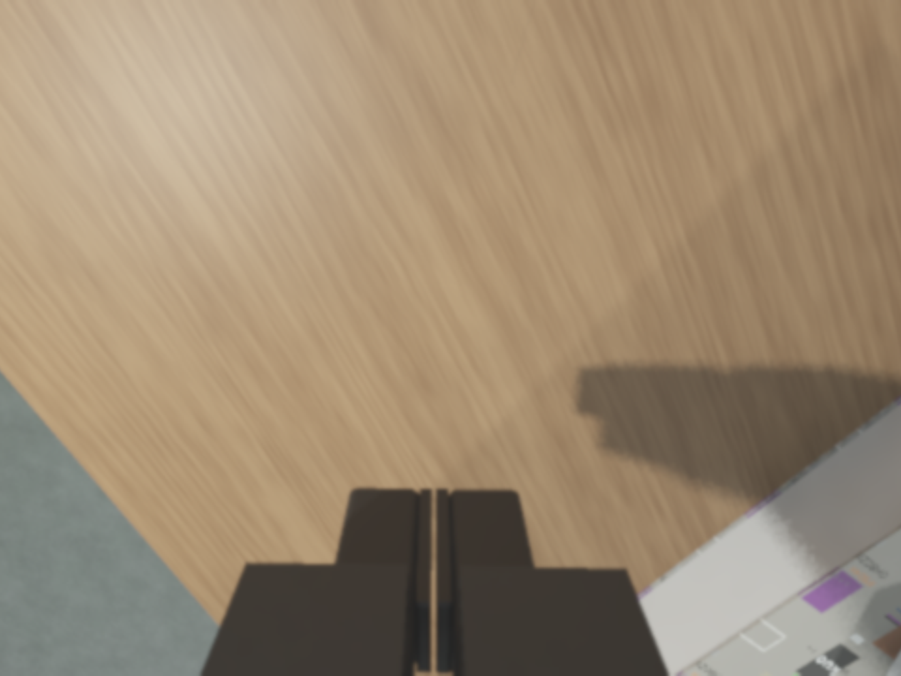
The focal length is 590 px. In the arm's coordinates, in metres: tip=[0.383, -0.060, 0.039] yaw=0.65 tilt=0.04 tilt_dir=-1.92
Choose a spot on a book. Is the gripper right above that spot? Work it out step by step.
Book: pixel (864, 541)
Spot straight below the gripper: (442, 338)
Error right in the picture ≈ 0.121 m
Error up in the picture ≈ -0.048 m
Picture right, in the arm's axes = (cos(yaw), sin(yaw)) = (cos(0.65), sin(0.65)) = (0.796, 0.605)
Picture up, in the arm's axes = (-sin(yaw), cos(yaw)) = (-0.605, 0.796)
Move = error right · picture right + error up · picture up = 0.121 · (0.796, 0.605) + (-0.048) · (-0.605, 0.796) = (0.125, 0.035) m
Goal = tip + move = (0.383, -0.060) + (0.125, 0.035) = (0.508, -0.025) m
Length of the move = √(0.125² + 0.035²) = 0.130 m
Lined up (within 0.02 m)? 0.130 ≥ 0.02, so no
